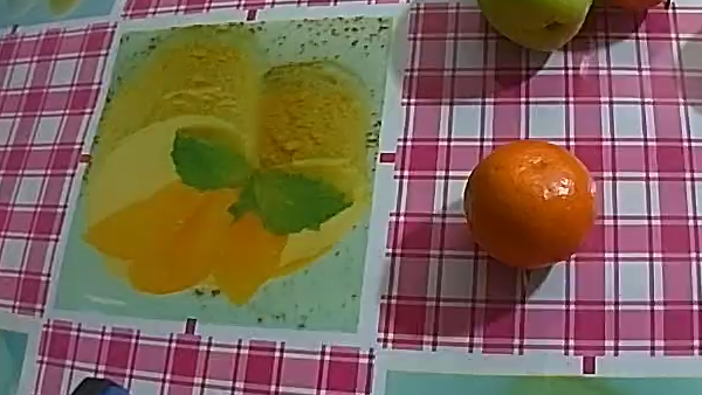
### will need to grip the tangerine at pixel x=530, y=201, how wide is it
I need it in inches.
Just about 1.4 inches.

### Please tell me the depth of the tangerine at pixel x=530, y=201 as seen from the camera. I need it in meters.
The camera is 0.188 meters from the tangerine at pixel x=530, y=201.

